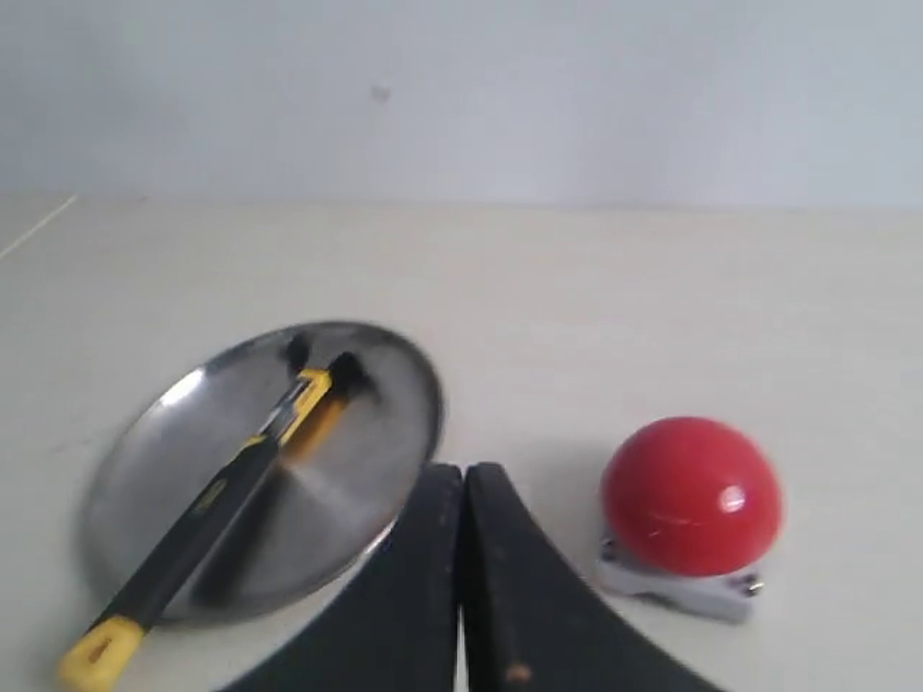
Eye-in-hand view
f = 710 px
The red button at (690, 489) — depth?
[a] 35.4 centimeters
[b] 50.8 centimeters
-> [a] 35.4 centimeters
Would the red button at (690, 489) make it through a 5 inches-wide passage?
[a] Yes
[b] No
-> [a] Yes
